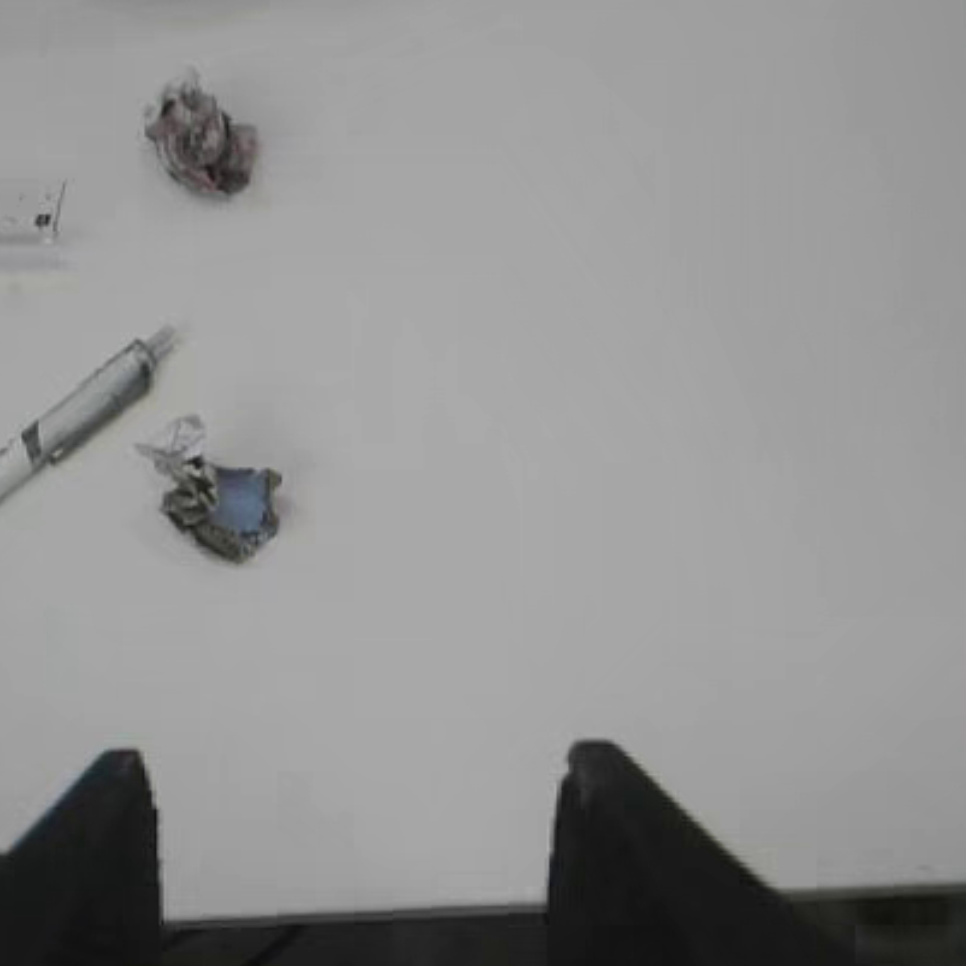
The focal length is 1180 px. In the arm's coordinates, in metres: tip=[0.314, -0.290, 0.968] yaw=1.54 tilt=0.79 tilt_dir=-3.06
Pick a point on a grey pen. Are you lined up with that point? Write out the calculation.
Grey pen: at (121, 384)
Going straight down, the gripper lands at: (418, 901)
Offset right in the image ≈ -0.093 m
Offset up in the image ≈ 0.162 m
Image right, in the arm's axes = (cos(yaw), sin(yaw)) = (cos(1.54), sin(1.54)) = (0.031, 1.000)
Image up, in the arm's axes = (-sin(yaw), cos(yaw)) = (-1.000, 0.031)
Move = offset right × image right + offset up × image up = -0.093 × (0.031, 1.000) + 0.162 × (-1.000, 0.031) = (-0.165, -0.088) m
Goal = tip + move = (0.314, -0.290) + (-0.165, -0.088) = (0.149, -0.378) m
Length of the move = √((-0.165)² + (-0.088)²) = 0.187 m
Lined up (within 0.02 m)? 0.187 ≥ 0.02, so no
